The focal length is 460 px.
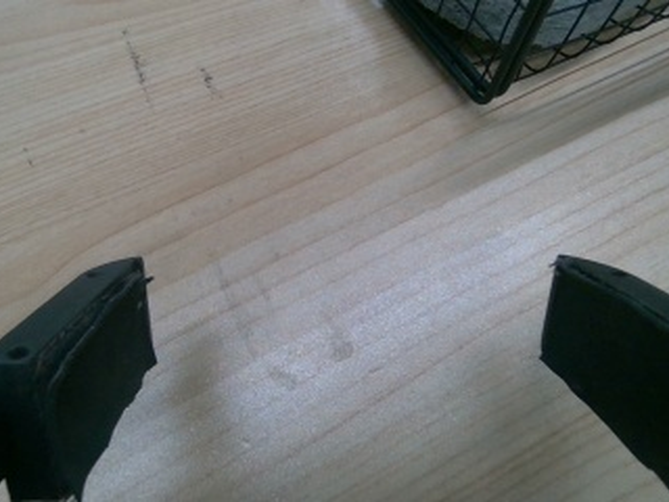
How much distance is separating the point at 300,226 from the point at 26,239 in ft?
0.266

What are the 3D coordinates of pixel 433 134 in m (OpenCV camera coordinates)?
(0.031, -0.036, 0.145)

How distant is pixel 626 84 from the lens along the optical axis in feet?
0.510

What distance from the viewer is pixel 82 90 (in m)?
0.150

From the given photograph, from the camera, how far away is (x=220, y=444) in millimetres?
106

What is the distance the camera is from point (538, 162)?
14.2cm

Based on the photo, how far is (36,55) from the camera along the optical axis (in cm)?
15.7

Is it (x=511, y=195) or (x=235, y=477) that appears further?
(x=511, y=195)

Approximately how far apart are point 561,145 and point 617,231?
0.031 m

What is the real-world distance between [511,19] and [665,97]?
0.062 meters

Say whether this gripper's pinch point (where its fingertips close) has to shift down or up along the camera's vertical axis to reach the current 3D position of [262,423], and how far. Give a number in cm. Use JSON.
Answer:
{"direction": "down", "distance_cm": 3.4}

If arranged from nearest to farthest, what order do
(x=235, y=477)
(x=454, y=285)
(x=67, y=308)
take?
(x=67, y=308) → (x=235, y=477) → (x=454, y=285)

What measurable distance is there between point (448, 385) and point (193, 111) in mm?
114

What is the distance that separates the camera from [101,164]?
0.453 feet

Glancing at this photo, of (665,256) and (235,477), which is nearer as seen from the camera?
(235,477)

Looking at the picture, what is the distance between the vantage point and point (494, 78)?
0.131 meters

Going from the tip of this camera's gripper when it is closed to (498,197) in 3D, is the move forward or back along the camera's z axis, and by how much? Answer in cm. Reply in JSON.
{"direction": "forward", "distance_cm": 2.2}

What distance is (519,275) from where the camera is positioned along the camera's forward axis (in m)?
0.126

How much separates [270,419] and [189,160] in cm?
8.2

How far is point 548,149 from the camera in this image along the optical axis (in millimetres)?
144

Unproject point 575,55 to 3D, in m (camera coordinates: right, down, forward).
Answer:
(0.076, -0.062, 0.150)

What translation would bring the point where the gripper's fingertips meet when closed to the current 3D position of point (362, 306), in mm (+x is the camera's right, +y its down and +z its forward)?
(7, 7, 7)

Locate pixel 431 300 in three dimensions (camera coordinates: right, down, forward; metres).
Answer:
(0.025, 0.013, 0.123)

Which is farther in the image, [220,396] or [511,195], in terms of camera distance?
[511,195]

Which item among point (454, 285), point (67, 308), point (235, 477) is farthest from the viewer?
point (454, 285)

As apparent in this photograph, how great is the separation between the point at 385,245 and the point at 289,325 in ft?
0.115

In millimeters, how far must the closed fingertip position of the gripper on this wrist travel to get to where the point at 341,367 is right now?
22
